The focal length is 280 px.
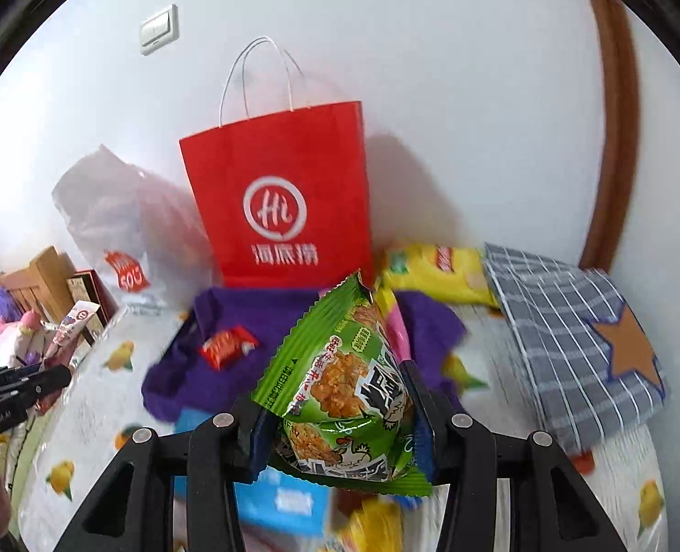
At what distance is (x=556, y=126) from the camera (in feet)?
1.036

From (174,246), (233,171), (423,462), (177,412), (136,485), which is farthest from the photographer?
(174,246)

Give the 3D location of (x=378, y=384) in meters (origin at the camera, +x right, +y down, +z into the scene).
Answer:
(0.012, 0.034, 0.084)

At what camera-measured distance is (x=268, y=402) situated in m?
0.079

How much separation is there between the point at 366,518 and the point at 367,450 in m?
0.134

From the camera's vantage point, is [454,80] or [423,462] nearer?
[423,462]

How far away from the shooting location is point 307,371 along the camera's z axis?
0.081 m

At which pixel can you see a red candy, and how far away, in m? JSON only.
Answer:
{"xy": [227, 347], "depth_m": 0.330}

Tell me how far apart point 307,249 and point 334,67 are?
276 millimetres

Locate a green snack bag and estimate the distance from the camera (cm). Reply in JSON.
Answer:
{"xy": [342, 386], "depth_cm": 8.0}

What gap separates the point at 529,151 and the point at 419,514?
51.4 centimetres

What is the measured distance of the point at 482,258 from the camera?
0.379 meters

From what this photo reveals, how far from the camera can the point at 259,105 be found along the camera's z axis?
37.0 centimetres

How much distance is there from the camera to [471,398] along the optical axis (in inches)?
10.21

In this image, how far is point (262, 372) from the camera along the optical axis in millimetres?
316

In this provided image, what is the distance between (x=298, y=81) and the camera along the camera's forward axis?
0.346 m

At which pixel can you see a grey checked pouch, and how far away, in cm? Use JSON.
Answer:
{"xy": [570, 331], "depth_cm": 28.8}

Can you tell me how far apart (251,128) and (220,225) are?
144 millimetres

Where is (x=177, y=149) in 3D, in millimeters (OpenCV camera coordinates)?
(-295, -235, 414)

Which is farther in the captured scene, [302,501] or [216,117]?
[216,117]
